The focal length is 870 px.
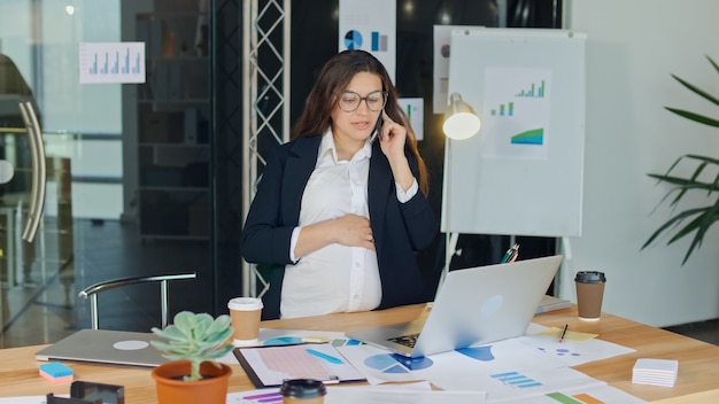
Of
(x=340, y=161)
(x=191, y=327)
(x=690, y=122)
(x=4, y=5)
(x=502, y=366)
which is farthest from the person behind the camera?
(x=690, y=122)

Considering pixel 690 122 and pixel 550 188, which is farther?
pixel 690 122

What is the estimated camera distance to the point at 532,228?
404 centimetres

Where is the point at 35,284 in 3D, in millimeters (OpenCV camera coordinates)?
(-1429, 362, 3822)

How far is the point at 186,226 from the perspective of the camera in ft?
13.4

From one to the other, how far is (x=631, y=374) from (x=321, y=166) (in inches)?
46.4

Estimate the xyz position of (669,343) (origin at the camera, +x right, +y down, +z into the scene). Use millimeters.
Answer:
(719, 329, 2016)

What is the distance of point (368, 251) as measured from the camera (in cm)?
253

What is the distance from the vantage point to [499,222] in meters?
4.04

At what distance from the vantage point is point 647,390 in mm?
1664

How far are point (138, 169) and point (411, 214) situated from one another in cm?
185

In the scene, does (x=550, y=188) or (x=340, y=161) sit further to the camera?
(x=550, y=188)

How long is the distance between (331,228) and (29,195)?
6.19 feet

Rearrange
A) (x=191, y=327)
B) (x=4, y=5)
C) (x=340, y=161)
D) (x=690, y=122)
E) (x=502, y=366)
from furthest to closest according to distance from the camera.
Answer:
(x=690, y=122) → (x=4, y=5) → (x=340, y=161) → (x=502, y=366) → (x=191, y=327)

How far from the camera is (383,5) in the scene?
167 inches

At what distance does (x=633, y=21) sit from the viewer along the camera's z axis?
474 centimetres

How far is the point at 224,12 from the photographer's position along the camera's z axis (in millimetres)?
4008

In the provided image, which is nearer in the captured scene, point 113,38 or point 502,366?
point 502,366

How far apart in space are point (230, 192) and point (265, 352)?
2.32m

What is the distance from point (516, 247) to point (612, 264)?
9.36ft

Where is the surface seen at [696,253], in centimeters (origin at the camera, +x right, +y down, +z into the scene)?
(197, 30, 508)

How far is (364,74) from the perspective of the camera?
253 cm

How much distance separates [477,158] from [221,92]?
1228 millimetres
